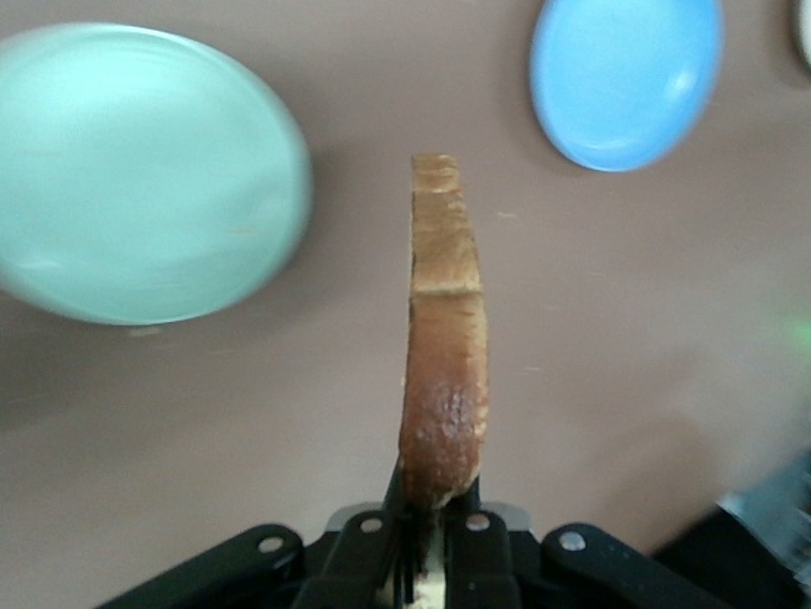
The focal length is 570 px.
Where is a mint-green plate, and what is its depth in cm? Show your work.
Position in the image: (157, 169)
Edge pixels: (155, 31), (155, 322)
Apparent span = 322 − 31 = 291 px
Real span ≈ 20.1 cm
Distance from the camera = focal length × real span ÷ apparent span = 570 × 20.1 ÷ 291 = 39.4 cm
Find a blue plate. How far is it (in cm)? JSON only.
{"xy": [625, 51], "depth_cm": 50.0}
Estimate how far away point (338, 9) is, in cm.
40.4
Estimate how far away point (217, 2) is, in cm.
37.2
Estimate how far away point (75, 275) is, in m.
0.38
